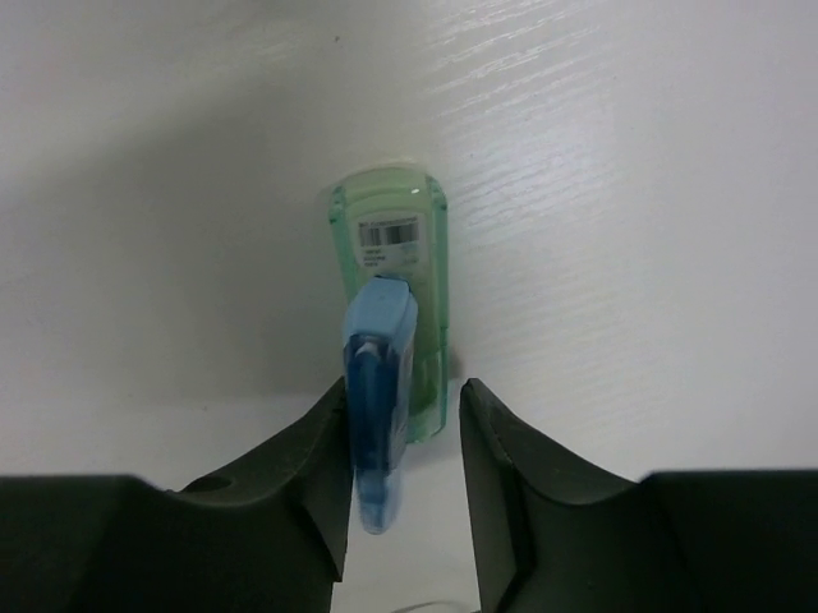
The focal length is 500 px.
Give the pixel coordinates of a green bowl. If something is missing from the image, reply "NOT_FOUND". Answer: NOT_FOUND
blue stick visible? Answer: yes
Where in the image can you see the green stick? If something is missing from the image, reply "NOT_FOUND". Answer: [390, 235]
